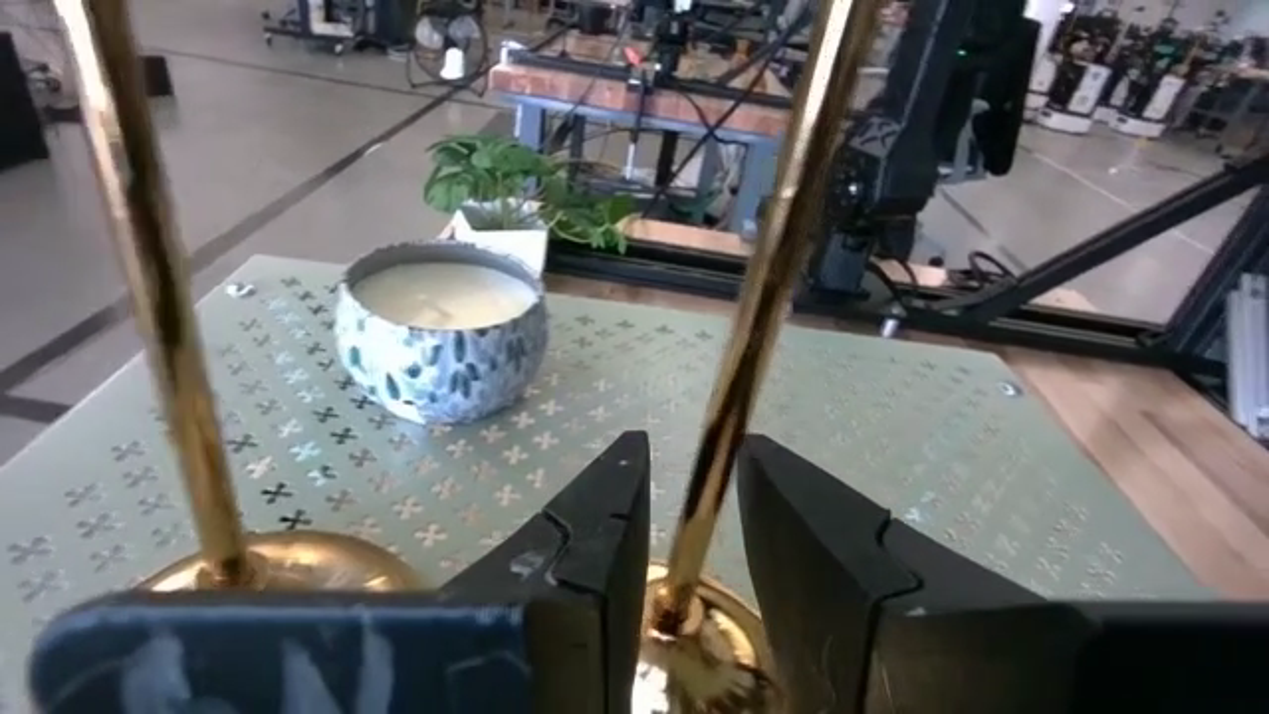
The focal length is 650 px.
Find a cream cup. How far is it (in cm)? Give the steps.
Position in the image: (441, 328)
Edges: (334, 332), (548, 332)
Size in the image = 548 − 334 = 214 px
Actual size ≈ 6.1 cm
Distance from the camera = focal length × actual size ÷ size in the image = 650 × 6.1 ÷ 214 = 18.5 cm
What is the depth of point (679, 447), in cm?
20.0
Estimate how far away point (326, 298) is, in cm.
24.2
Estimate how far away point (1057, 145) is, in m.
4.860
